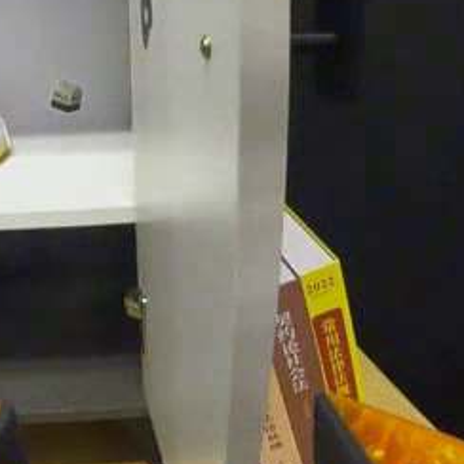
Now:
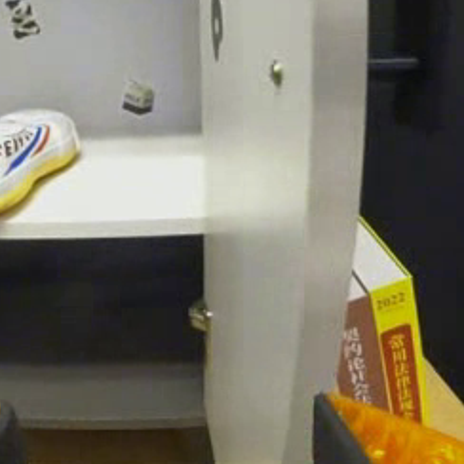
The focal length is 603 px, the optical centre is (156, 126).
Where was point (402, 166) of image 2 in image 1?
[325, 157]
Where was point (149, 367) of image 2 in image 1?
[83, 360]
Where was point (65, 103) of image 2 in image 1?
out of view
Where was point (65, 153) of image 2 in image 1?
out of view
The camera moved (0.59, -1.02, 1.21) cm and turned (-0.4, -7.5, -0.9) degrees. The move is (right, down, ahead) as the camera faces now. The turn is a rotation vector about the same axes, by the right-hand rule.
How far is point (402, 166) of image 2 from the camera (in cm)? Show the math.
In image 1: (325, 157)
Lens distortion: too large to triangulate
Depth by eye ≈ 85.7 cm
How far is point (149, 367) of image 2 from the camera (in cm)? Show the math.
In image 1: (83, 360)
Lens distortion: too large to triangulate
Depth by eye ≈ 50.3 cm
